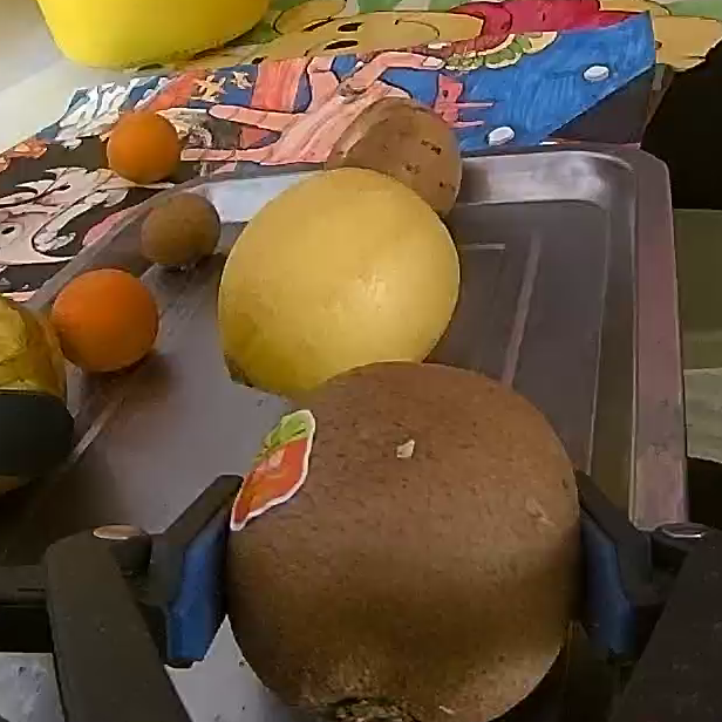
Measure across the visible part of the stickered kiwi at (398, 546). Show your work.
Actual span ≈ 4.5 cm
Endpoints: (229, 544), (580, 550)
Span in the image = √((580 - 229)² + (550 - 544)²) = 351 px
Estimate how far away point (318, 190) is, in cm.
20.8
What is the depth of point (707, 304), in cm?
71.0
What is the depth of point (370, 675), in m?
0.098
